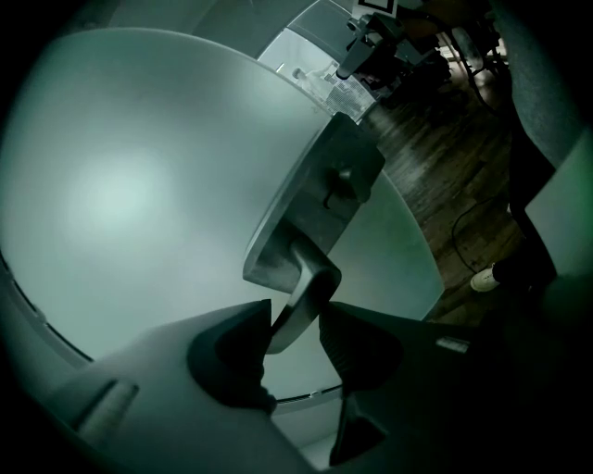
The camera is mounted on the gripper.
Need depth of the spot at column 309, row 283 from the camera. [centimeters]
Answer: 8.5 cm, roughly.
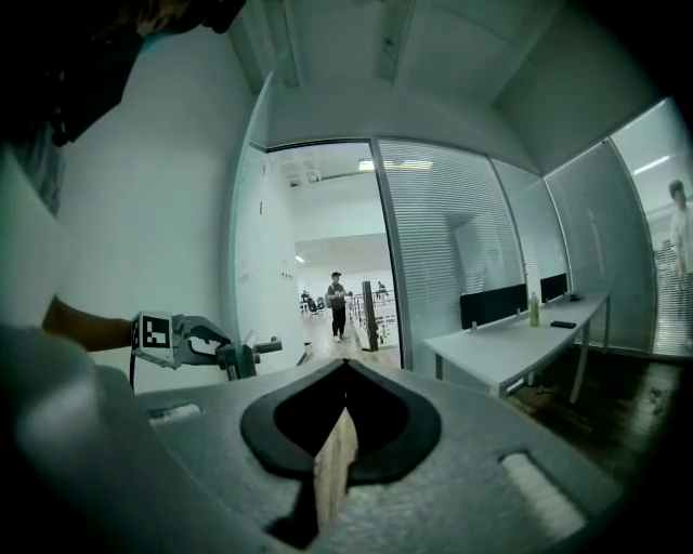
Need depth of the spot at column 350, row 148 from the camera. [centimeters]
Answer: 217.2 cm, roughly.
